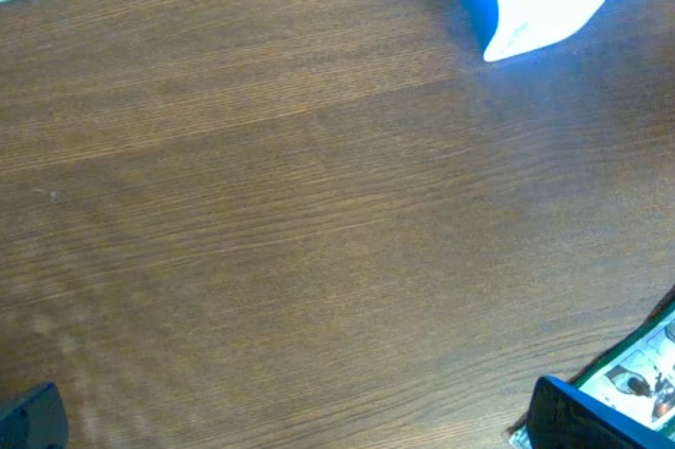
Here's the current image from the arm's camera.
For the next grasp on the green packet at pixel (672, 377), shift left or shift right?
I'd say right.
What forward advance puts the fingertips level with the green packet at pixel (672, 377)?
About 22.5 cm.
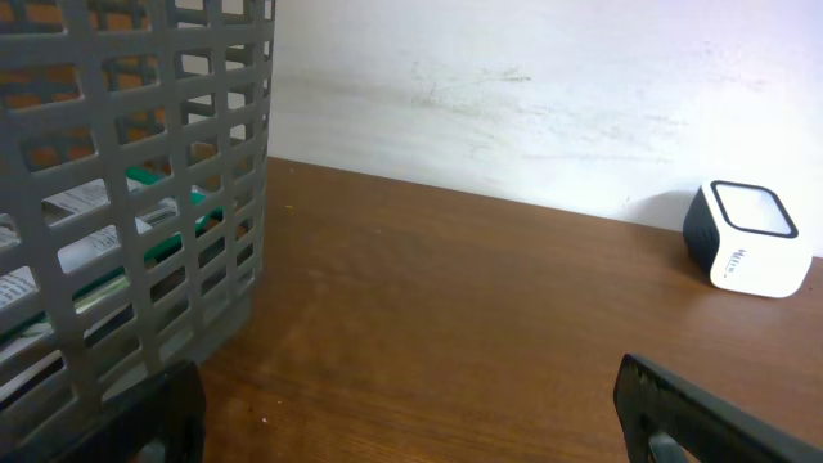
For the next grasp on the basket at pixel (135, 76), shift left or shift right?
I'd say left.
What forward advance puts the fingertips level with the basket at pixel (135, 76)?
About 30.5 cm.
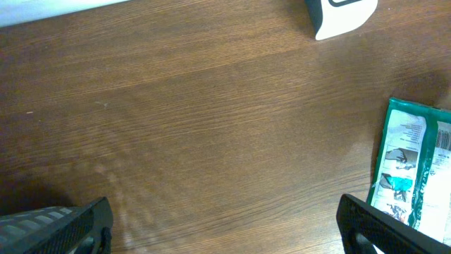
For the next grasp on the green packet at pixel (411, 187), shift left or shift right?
I'd say right.
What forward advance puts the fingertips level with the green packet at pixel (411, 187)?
About 22.8 cm.
